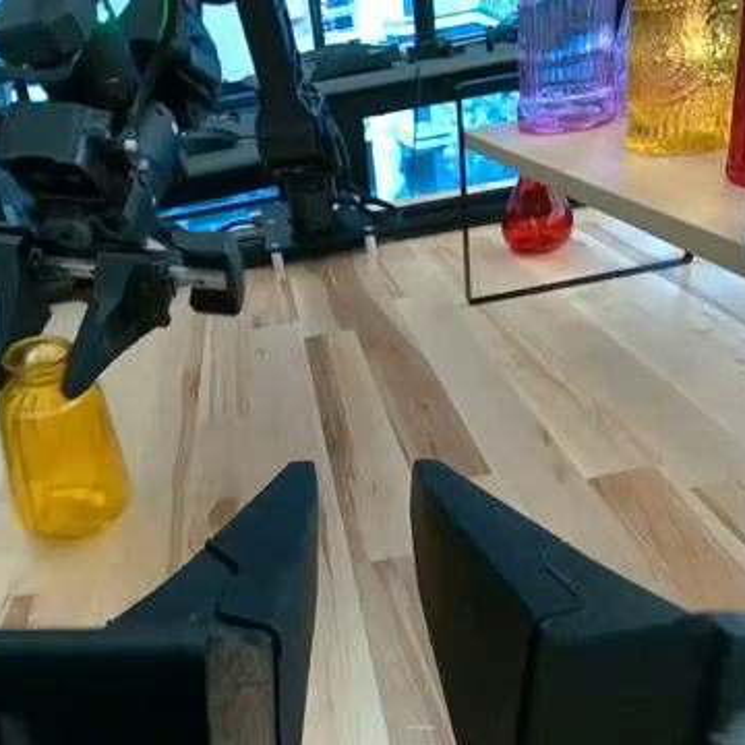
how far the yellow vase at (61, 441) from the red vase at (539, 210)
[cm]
~51.4 cm
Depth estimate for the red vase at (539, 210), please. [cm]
~66.0 cm
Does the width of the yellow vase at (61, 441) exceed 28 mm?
yes
